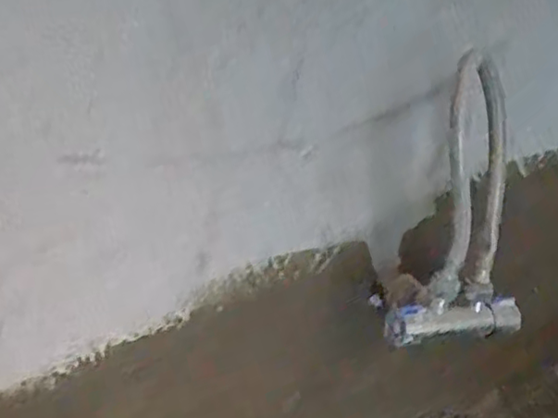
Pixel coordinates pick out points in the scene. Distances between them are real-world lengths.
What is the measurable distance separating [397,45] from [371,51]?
0.074 ft

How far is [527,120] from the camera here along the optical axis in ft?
2.18

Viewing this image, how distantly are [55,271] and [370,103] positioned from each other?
0.29 metres

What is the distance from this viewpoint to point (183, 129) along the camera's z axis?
1.623ft

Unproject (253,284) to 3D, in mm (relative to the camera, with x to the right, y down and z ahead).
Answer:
(-22, 64, 551)

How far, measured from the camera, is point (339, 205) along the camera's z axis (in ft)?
1.88

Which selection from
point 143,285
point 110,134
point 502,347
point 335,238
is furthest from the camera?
point 502,347

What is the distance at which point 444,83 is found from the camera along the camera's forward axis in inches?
22.30

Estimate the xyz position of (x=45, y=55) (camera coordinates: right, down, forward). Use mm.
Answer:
(-131, -86, 369)

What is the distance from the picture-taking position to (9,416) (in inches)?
19.36

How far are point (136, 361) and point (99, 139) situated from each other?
18.8cm

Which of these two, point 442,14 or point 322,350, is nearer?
point 442,14

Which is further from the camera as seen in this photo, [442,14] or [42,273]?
[442,14]

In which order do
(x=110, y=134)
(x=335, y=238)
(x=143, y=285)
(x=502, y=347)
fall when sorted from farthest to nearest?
(x=502, y=347), (x=335, y=238), (x=143, y=285), (x=110, y=134)

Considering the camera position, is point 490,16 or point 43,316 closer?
point 43,316

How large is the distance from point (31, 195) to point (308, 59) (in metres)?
0.24

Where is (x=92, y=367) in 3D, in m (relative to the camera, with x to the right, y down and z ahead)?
(-0.146, 0.124, 0.513)

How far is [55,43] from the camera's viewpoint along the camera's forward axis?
0.36m

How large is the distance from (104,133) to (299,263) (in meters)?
0.20

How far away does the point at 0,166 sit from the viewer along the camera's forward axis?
428 millimetres

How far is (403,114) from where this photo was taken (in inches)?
22.42

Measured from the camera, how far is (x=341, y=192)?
57.2cm

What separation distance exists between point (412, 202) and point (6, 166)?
13.56 inches
